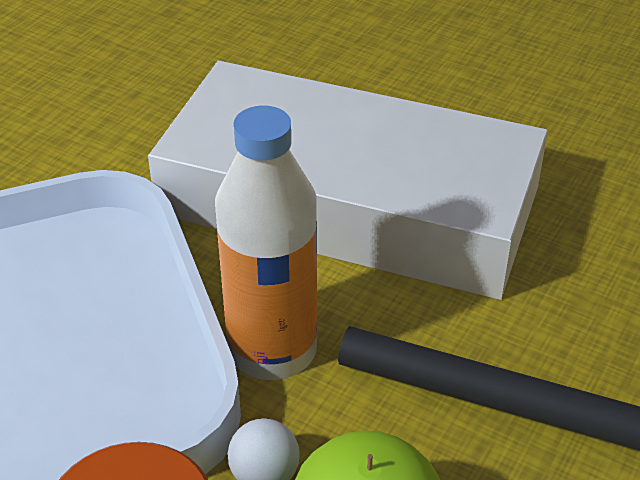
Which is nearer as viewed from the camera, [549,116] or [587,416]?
[587,416]

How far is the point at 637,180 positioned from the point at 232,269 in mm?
346

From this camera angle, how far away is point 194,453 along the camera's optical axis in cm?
61.0

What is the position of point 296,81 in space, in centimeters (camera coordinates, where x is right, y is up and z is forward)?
(-1.7, 11.6, 81.0)

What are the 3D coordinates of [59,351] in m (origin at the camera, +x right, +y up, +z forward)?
(-0.163, -0.070, 0.691)

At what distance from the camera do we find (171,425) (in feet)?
2.13

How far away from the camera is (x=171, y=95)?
889mm

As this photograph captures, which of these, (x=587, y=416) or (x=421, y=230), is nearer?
(x=587, y=416)

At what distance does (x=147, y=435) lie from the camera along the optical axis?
64.5cm

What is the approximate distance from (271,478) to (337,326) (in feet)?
0.46

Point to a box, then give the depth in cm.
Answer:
(370,174), 73.4 cm

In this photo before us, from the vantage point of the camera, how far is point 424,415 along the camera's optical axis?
2.162 ft

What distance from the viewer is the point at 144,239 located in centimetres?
76.4

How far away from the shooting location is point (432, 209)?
709mm

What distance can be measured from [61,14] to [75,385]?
1.395ft

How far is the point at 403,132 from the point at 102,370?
26.1cm

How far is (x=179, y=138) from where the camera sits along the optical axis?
76.2cm
